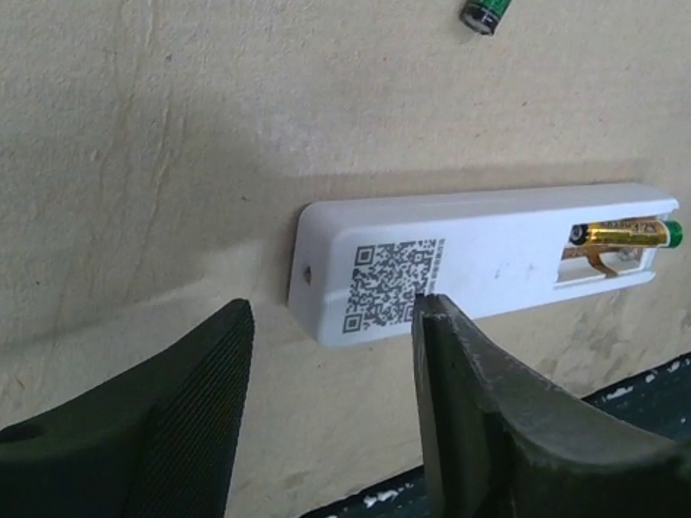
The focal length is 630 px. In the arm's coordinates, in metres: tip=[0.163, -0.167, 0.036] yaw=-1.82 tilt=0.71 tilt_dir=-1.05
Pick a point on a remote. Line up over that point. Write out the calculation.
Remote: pixel (497, 260)
Spot straight below the gripper: (319, 285)
Error right in the picture: about 0.058 m
Error up in the picture: about -0.007 m, after correcting for the viewing angle (in raw pixels, the point is above the landing spot)
Picture right, in the arm's axes = (cos(yaw), sin(yaw)) = (cos(-1.82), sin(-1.82)) = (-0.247, -0.969)
Picture up, in the arm's axes = (-sin(yaw), cos(yaw)) = (0.969, -0.247)
Move = error right * picture right + error up * picture up = 0.058 * (-0.247, -0.969) + (-0.007) * (0.969, -0.247) = (-0.021, -0.054) m
Goal = tip + move = (0.163, -0.167) + (-0.021, -0.054) = (0.142, -0.221) m
Length of the move = sqrt((-0.021)^2 + (-0.054)^2) = 0.058 m
Lined up to begin with (within 0.02 m)? 0.058 >= 0.02, so no
